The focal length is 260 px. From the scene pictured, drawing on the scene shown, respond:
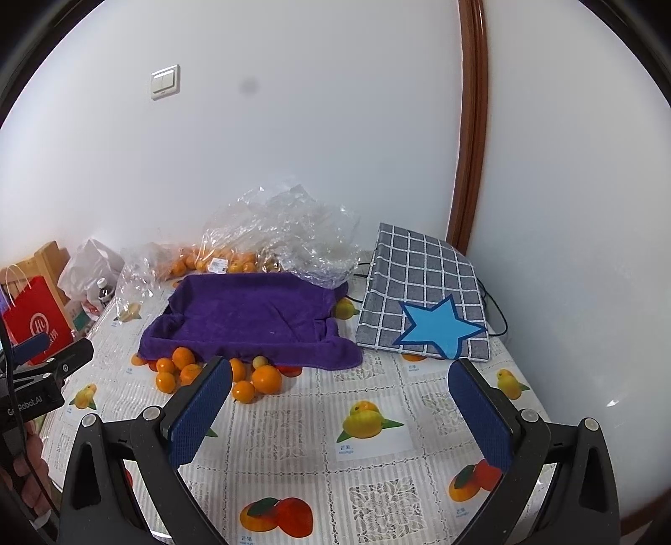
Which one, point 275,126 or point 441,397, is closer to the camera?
point 441,397

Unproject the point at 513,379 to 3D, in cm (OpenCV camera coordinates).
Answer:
(29.2, 15.8, 34.4)

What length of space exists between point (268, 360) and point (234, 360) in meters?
0.054

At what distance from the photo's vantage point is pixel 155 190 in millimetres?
557

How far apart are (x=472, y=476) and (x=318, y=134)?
0.719 m

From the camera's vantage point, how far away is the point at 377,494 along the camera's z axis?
0.222m

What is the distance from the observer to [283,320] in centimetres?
45.8

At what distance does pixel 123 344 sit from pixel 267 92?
25.49 inches

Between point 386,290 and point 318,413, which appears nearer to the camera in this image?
point 318,413

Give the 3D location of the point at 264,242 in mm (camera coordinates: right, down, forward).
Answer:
(-186, -106, 608)

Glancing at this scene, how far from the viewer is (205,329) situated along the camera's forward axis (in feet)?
1.413

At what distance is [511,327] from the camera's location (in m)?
0.504

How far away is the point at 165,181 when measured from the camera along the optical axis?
55.1 centimetres

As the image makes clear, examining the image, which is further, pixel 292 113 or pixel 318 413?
pixel 292 113

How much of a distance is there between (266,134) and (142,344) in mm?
539

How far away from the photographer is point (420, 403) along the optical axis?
0.330 metres

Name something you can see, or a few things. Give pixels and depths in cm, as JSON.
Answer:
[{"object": "blue star", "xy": [440, 327], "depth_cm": 42.9}, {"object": "purple towel", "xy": [251, 314], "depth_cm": 47.5}]

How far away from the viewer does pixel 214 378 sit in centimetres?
9.1
